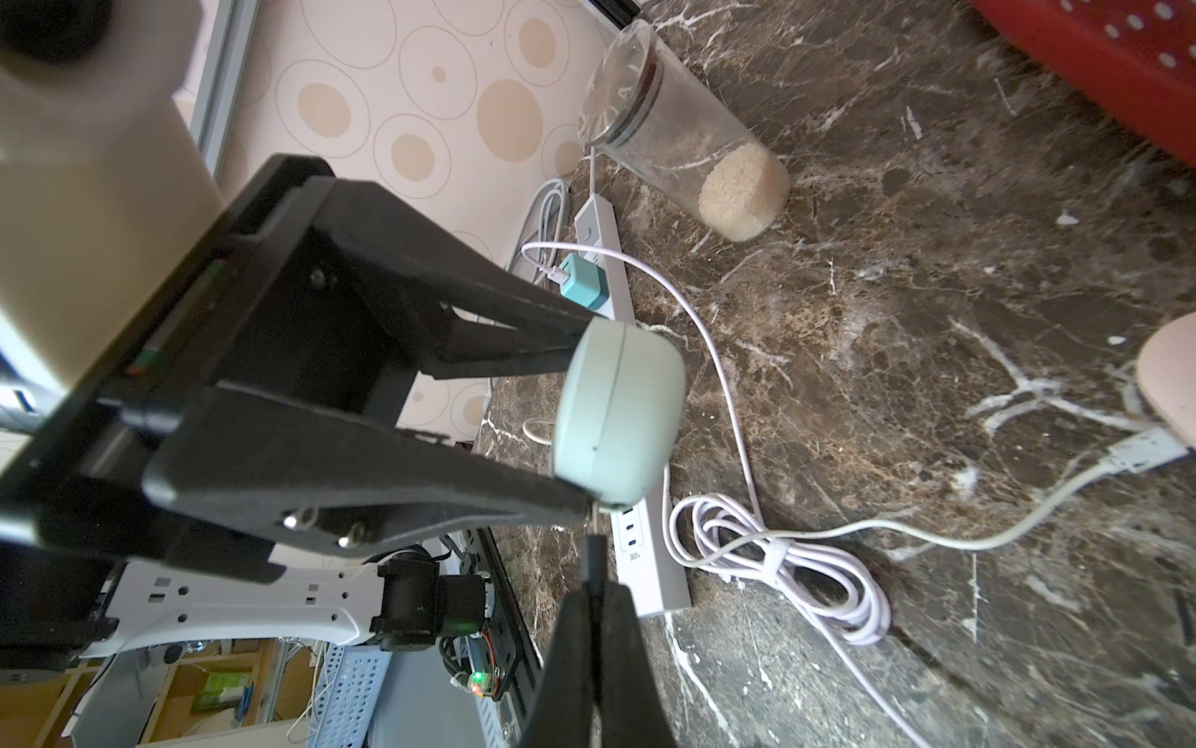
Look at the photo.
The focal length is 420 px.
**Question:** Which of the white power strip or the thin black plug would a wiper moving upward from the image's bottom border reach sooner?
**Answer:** the thin black plug

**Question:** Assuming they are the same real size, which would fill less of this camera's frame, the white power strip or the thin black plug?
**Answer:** the white power strip

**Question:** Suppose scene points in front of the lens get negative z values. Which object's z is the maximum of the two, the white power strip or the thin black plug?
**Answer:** the thin black plug

